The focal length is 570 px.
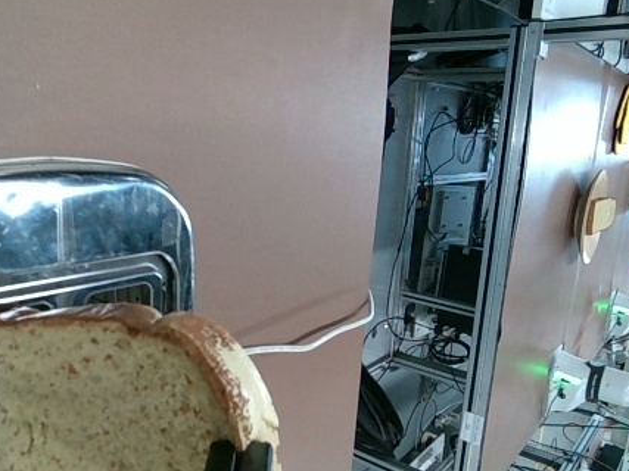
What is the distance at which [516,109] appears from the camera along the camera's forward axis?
1.36m

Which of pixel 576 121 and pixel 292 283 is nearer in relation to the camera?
pixel 292 283

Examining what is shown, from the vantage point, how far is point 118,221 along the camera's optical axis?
0.25m

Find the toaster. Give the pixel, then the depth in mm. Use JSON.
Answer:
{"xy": [24, 220], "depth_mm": 214}

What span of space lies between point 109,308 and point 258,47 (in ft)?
1.42

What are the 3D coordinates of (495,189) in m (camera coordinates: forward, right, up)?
(1.408, 0.434, 0.110)

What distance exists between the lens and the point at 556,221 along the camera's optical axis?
165.1cm

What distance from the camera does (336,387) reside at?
780 millimetres

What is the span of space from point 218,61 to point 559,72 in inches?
46.53

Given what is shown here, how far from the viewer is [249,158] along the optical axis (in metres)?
0.57

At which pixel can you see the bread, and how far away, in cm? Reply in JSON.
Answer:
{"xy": [90, 426], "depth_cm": 18.0}

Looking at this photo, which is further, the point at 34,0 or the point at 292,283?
the point at 292,283

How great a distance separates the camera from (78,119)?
0.42 metres

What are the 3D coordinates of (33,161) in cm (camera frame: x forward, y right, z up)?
(22.5, -11.4, 3.0)

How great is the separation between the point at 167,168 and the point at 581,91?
4.837 ft

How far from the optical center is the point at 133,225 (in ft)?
0.84

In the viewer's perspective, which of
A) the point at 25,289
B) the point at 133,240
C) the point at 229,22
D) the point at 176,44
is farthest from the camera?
the point at 229,22

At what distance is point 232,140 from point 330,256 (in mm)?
228

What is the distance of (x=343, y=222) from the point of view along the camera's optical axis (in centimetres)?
73.2
